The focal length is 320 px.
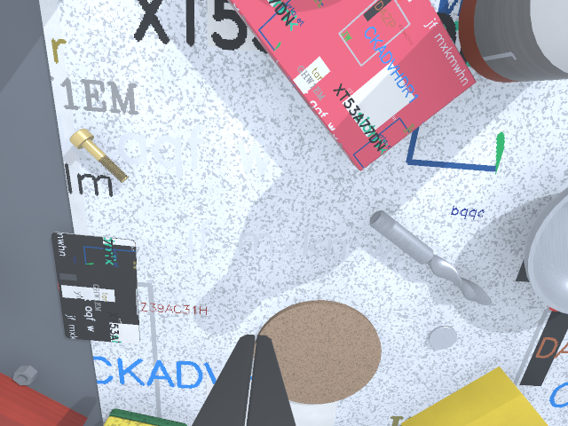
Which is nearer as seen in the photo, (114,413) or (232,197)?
(232,197)

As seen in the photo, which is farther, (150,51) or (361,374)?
(361,374)

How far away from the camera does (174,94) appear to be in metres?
0.182

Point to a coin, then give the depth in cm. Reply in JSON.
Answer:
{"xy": [442, 337], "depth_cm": 24.0}

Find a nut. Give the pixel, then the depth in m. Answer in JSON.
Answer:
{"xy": [25, 374], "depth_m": 0.245}

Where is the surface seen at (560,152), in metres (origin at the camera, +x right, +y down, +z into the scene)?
(0.168, -0.037, 0.196)

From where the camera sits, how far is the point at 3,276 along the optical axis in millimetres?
223

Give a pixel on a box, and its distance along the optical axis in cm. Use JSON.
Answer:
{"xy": [362, 65], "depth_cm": 15.8}

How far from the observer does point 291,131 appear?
19.0cm

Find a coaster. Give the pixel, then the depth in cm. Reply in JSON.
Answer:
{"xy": [323, 351], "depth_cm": 24.1}

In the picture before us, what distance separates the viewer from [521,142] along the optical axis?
7.62 inches

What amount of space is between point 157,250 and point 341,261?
0.407 ft

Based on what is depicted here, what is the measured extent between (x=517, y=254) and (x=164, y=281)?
0.798 feet

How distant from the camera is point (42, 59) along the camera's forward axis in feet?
0.582

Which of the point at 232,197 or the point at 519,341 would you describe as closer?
the point at 232,197

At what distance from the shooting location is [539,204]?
207 mm

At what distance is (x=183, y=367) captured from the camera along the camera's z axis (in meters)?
0.250

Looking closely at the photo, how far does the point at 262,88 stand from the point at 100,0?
9.3 centimetres

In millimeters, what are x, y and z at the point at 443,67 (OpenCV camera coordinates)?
(79, -72, 159)

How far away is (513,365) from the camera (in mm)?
253

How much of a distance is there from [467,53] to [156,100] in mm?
173

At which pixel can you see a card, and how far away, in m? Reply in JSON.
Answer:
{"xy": [98, 287], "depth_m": 0.223}

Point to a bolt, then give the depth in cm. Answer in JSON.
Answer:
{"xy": [97, 153], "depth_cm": 18.5}
